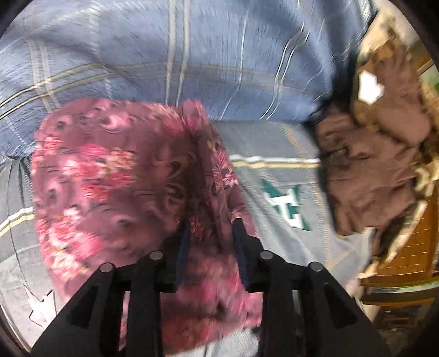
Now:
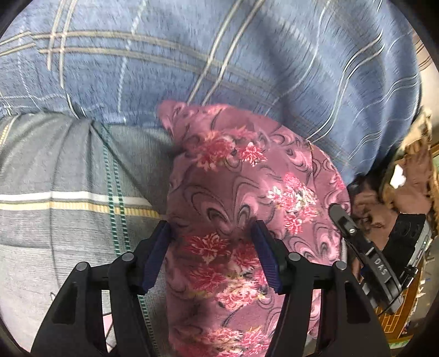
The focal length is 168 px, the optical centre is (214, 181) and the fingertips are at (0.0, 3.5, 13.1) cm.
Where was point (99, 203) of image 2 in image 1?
[28, 213]
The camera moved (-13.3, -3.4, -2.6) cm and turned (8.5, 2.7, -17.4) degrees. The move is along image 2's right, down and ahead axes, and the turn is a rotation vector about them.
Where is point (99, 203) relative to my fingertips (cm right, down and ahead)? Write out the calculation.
Same point in image 1: (28, 213)
Lens distortion: too large to triangulate
Depth ≈ 11.1 cm
Right of the camera ≈ -9.2 cm
Down from the camera ≈ 1.7 cm
Offset = (right, down, depth) - fingertips = (-9.2, 1.7, 11.1) - (0.0, 3.5, 13.1) = (-9.2, -1.8, -2.0) cm
Is that point where the fingertips would close? no
